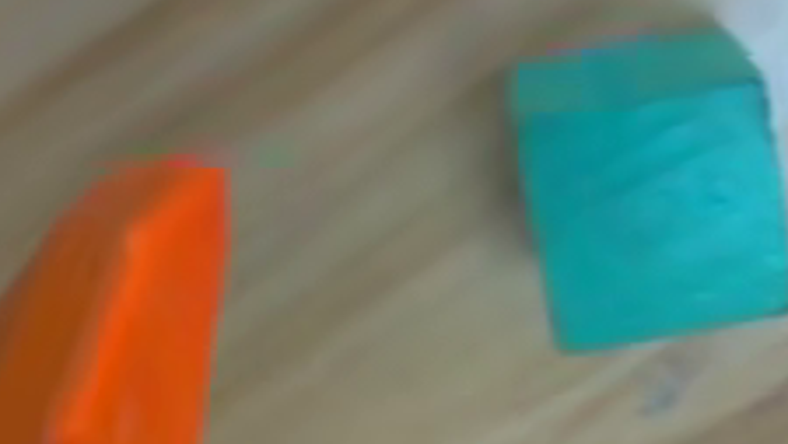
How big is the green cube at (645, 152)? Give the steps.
Real span ≈ 5.1 cm
Endpoints: (624, 43), (682, 335)
Span in pixels = √((682 − 624)² + (335 − 43)²) = 298 px
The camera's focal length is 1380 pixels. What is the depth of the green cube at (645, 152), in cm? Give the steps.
Distance from the camera = focal length × real span ÷ span in pixels = 1380 × 5.1 ÷ 298 = 23.6 cm
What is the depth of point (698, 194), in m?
0.217
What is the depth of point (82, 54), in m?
0.249
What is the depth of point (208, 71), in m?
0.251
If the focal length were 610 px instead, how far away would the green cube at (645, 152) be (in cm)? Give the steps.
Distance from the camera = focal length × real span ÷ span in pixels = 610 × 5.1 ÷ 298 = 10.4 cm
